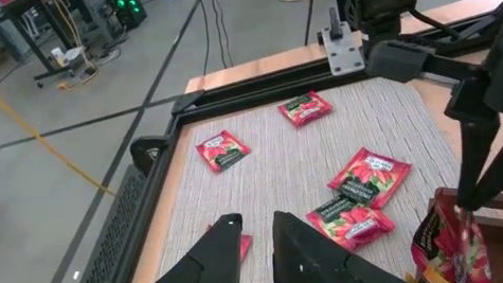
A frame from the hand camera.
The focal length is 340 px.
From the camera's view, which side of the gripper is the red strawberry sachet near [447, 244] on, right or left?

right

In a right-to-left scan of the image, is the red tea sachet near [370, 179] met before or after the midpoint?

before

